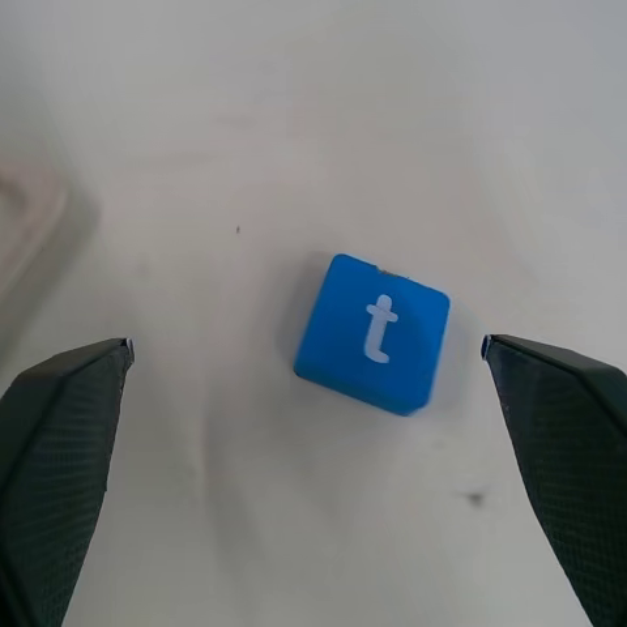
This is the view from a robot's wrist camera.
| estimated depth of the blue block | 13.0 centimetres |
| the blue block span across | 3.4 centimetres |
